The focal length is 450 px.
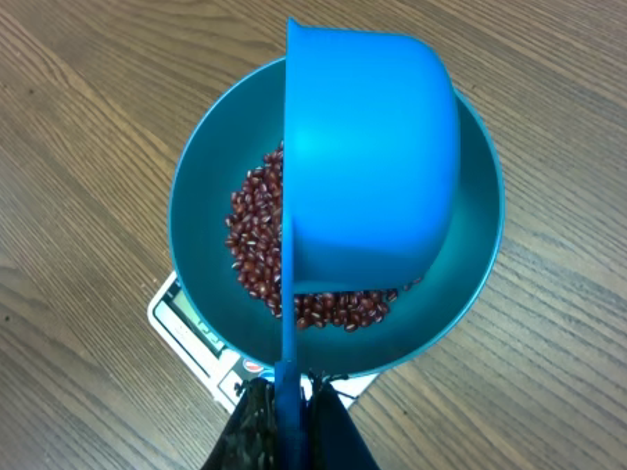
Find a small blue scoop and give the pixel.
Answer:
[371, 157]

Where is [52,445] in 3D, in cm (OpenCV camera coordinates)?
(-20.5, 16.5, 34.3)

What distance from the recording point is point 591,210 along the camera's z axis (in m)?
0.287

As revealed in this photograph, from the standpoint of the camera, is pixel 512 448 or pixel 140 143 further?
pixel 140 143

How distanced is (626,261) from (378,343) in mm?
166

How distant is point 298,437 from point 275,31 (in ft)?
1.165

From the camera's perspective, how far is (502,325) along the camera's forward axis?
11.27 inches

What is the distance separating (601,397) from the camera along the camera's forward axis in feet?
0.876

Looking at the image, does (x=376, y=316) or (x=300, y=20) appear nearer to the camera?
(x=376, y=316)

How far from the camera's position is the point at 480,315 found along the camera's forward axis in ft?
0.952

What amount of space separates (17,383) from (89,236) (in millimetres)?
134

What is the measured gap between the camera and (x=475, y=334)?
289mm

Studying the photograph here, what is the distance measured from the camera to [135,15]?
0.402 metres

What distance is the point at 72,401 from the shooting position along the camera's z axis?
13.62 inches

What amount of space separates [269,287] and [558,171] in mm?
201

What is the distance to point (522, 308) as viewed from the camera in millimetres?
285

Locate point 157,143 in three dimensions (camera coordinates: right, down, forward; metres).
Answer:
(-0.130, -0.076, 0.371)

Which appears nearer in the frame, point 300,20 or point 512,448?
point 512,448
